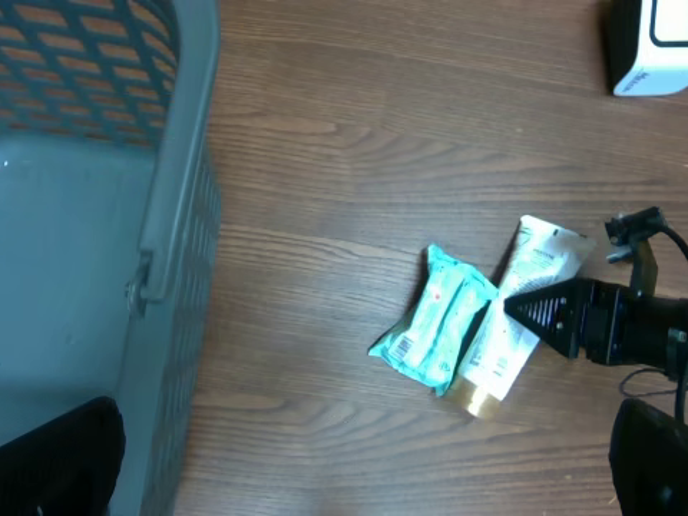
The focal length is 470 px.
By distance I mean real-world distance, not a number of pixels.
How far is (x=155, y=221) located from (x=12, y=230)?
352 mm

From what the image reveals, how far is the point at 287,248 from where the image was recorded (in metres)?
0.472

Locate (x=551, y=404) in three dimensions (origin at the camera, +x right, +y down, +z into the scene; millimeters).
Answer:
(213, 151, 467)

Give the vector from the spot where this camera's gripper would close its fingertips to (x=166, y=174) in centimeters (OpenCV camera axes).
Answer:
(-7.6, -6.9, 10.2)

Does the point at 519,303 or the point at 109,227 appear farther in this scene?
the point at 109,227

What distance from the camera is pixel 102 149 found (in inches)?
18.22

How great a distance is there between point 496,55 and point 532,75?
4.6 centimetres

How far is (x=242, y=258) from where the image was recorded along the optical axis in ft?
1.536

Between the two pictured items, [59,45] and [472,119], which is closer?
[59,45]

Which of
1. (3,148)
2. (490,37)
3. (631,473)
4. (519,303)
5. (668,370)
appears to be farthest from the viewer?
(490,37)

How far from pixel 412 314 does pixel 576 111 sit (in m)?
0.302

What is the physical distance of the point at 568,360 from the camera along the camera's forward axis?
0.474 meters

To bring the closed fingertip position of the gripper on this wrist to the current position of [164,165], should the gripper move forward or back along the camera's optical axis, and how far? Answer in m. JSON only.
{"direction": "forward", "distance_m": 0.102}

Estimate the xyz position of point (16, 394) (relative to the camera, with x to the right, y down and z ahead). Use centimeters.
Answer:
(-30.0, 12.6, 43.4)

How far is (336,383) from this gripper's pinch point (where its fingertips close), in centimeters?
37.4

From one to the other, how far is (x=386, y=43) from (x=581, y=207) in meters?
0.279

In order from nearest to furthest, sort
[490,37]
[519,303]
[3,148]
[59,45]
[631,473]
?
[631,473] → [59,45] → [519,303] → [3,148] → [490,37]

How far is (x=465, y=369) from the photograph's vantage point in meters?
0.434

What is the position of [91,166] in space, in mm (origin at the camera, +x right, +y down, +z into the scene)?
(-249, -90, 465)

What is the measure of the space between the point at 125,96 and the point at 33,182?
18.3cm

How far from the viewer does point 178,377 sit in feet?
1.077

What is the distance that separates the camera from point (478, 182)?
19.45 inches

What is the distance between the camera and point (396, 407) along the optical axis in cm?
45.8

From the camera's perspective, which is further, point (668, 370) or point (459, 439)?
point (459, 439)

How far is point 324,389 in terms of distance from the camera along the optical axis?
17.98 inches

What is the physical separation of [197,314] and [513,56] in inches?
17.13

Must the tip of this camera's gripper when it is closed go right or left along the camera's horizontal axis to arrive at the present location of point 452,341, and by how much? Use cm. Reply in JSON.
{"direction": "right", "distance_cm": 10.1}
